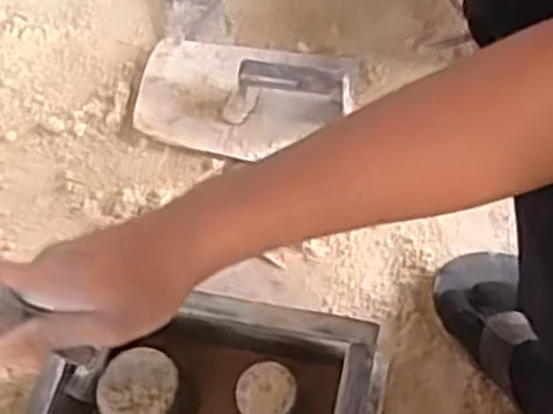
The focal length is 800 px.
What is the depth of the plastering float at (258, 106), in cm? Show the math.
Edges: (138, 86), (350, 112)
True size ≈ 22.1 cm
Apparent size = sqrt((350 - 138)^2 + (112 - 86)^2) = 214 px
Depth = focal length * true size / apparent size = 800 * 22.1 / 214 = 82.6 cm
